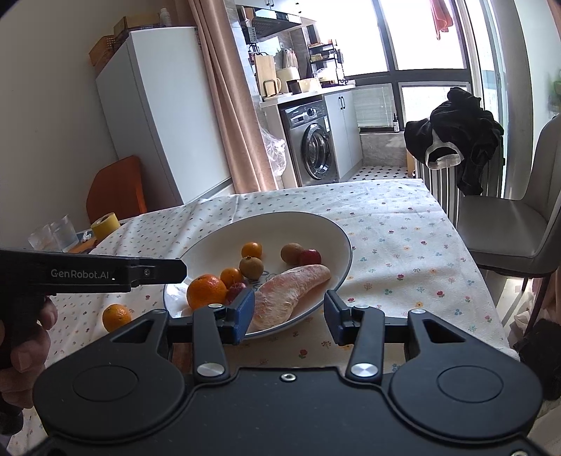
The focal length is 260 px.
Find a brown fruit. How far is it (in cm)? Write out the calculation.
Pixel: (252, 266)
Opposite edges: (240, 262), (262, 272)
Size in pixels = sqrt((262 - 240)^2 + (272 - 262)^2) = 24 px
Physical size ≈ 2.7 cm
Distance = focal length * physical size / size in pixels = 260 * 2.7 / 24 = 29.2 cm
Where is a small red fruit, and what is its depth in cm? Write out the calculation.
Pixel: (308, 257)
Opposite edges: (299, 258), (321, 256)
Size in pixels = sqrt((321 - 299)^2 + (258 - 256)^2) = 22 px
Physical size ≈ 2.4 cm
Distance = focal length * physical size / size in pixels = 260 * 2.4 / 22 = 28.4 cm
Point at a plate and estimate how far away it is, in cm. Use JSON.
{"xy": [217, 252], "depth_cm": 33.6}
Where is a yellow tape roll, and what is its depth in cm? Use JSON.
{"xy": [108, 223], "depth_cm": 56.0}
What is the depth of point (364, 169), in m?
2.648
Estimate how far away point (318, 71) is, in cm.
243.9
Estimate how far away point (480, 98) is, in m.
0.794
